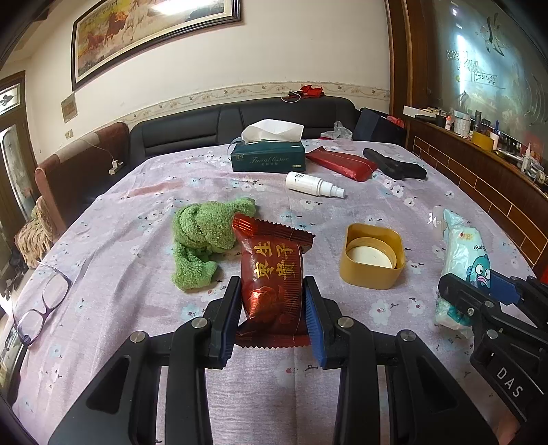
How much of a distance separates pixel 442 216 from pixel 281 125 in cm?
34.5

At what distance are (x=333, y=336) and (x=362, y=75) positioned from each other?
6.149 ft

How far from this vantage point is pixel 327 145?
0.56 metres

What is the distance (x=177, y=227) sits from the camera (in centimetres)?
20.1

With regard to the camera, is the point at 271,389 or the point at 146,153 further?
the point at 146,153

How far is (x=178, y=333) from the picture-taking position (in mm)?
67

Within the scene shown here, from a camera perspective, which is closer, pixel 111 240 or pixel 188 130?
pixel 111 240

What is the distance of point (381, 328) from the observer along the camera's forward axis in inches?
5.85

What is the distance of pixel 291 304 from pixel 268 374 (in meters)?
0.08

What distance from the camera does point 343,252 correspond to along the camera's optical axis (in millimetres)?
187

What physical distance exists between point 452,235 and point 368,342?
0.13 metres

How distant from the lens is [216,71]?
1270 mm

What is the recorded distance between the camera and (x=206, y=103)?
4.694ft

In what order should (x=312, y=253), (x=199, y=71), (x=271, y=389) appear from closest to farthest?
(x=271, y=389)
(x=312, y=253)
(x=199, y=71)

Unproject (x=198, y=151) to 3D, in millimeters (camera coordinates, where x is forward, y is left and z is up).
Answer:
(586, 226, 234)

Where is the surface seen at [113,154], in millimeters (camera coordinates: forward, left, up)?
(1287, 1306, 602)

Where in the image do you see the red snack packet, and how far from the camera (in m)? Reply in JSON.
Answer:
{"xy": [271, 277], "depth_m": 0.103}

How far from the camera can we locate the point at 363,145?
55.9cm
